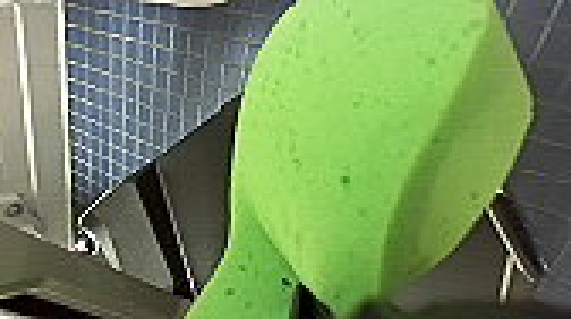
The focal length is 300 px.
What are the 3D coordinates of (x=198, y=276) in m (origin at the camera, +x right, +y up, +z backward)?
(-0.122, -0.179, -0.462)

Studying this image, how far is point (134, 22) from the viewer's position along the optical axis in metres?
0.737

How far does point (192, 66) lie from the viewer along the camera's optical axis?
694mm

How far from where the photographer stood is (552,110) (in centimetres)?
43.4

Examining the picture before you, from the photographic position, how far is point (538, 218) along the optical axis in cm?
47.6

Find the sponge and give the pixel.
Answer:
(375,144)

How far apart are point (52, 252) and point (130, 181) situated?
0.260m

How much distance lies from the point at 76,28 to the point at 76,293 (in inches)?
34.87

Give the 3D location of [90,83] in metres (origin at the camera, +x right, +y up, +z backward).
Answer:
(-0.554, 0.234, -0.873)

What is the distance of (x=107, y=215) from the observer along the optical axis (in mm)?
518

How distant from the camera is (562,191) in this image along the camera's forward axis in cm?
45.4

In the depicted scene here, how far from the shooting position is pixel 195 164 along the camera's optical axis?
45.4cm

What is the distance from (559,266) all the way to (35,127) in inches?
51.55

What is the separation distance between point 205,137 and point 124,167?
58.9 centimetres

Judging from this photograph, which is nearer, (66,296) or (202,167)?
(66,296)

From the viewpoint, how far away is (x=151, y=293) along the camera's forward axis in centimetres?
26.8

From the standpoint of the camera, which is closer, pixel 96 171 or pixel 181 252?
pixel 181 252

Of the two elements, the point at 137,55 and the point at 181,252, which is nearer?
the point at 181,252
